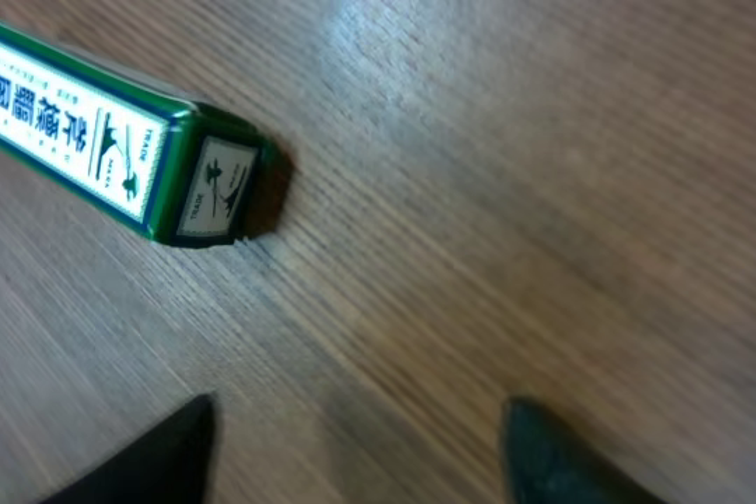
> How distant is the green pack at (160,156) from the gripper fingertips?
7.0 centimeters.
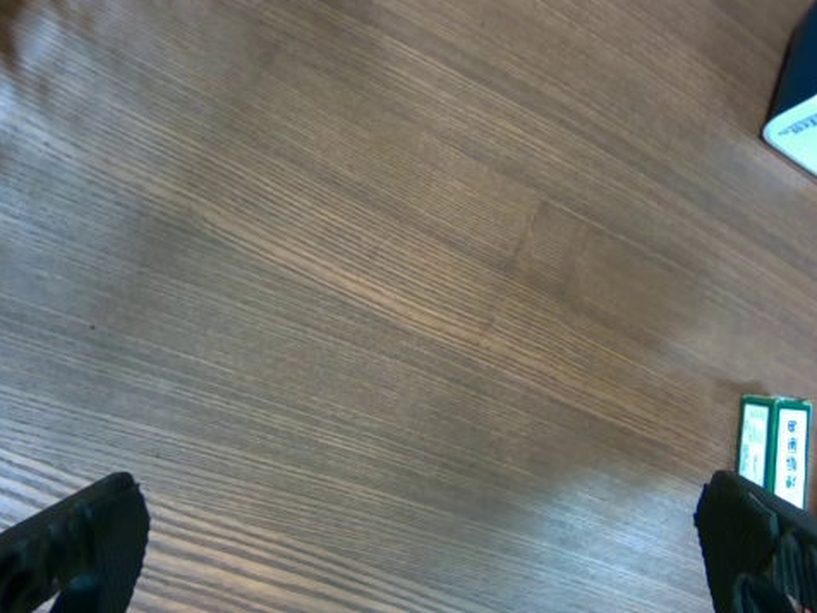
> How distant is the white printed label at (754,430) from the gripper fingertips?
34.2 centimeters.
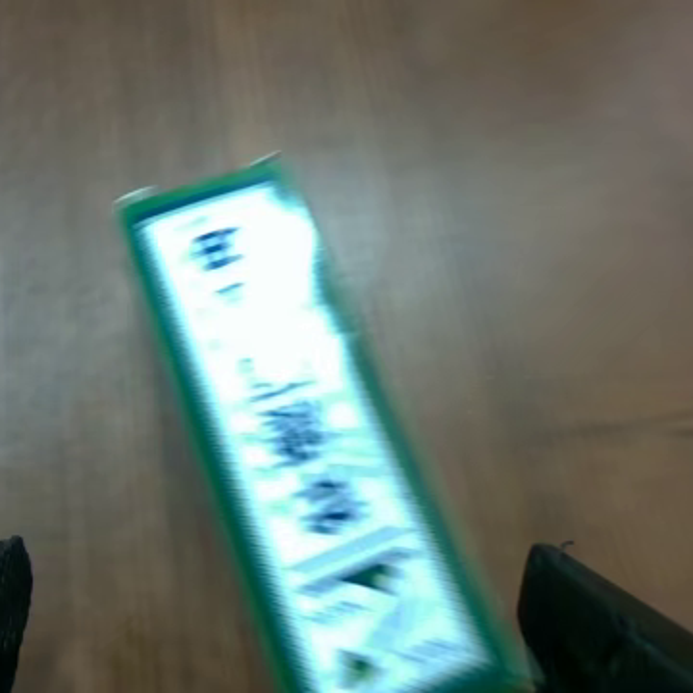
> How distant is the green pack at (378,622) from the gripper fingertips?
1.8 centimeters.
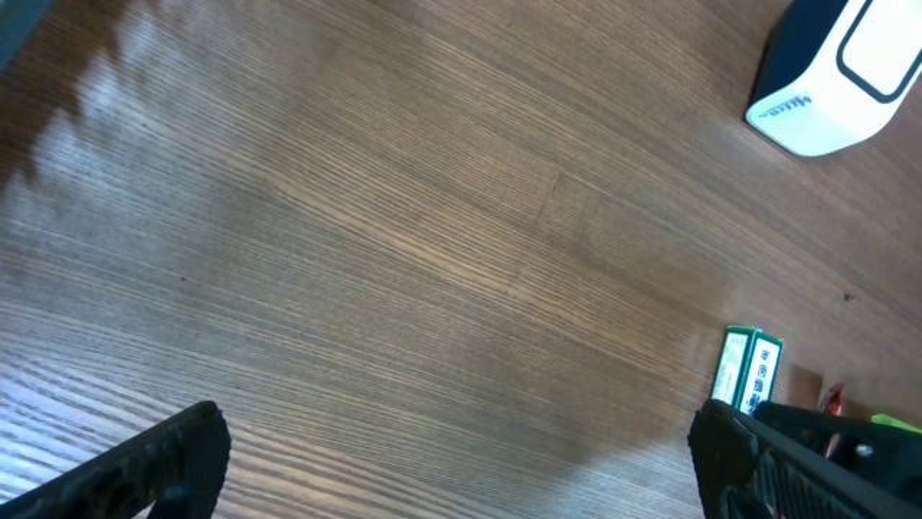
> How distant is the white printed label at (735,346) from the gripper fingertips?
34.6 centimeters.
